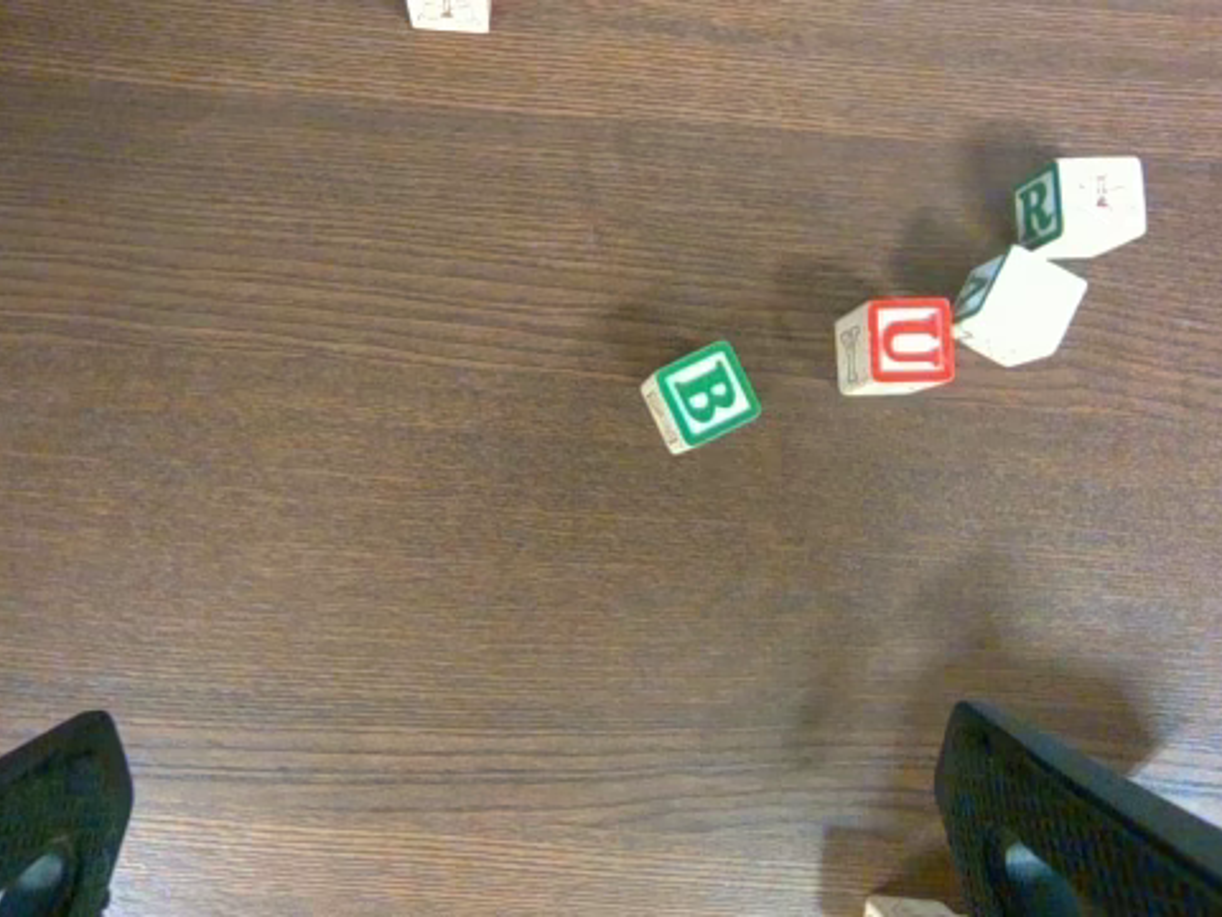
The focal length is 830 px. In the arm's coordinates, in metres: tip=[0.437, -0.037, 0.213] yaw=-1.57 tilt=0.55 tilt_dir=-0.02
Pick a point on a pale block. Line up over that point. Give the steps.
Pale block: pixel (1022, 296)
Going straight down, the gripper lands at: (529, 605)
Gap right in the picture: about 0.176 m
Gap up in the picture: about 0.114 m
Picture right, in the arm's axes = (cos(yaw), sin(yaw)) = (cos(-1.57), sin(-1.57)) = (0.001, -1.000)
Picture up, in the arm's axes = (-sin(yaw), cos(yaw)) = (1.000, 0.001)
Move = gap right * picture right + gap up * picture up = 0.176 * (0.001, -1.000) + 0.114 * (1.000, 0.001) = (0.114, -0.176) m
Goal = tip + move = (0.437, -0.037) + (0.114, -0.176) = (0.551, -0.213) m
Length of the move = sqrt(0.114^2 + (-0.176)^2) = 0.210 m
Already lined up (within 0.02 m)? 0.210 >= 0.02, so no
